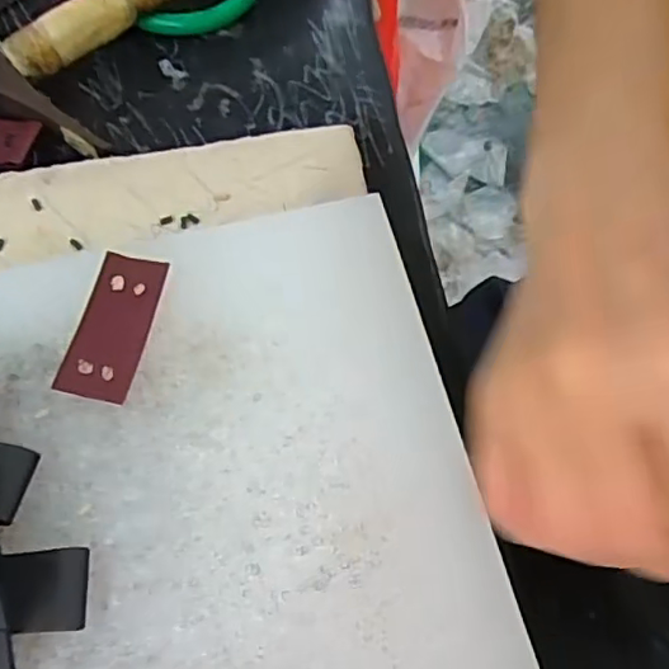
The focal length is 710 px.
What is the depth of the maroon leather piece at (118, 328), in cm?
26.8
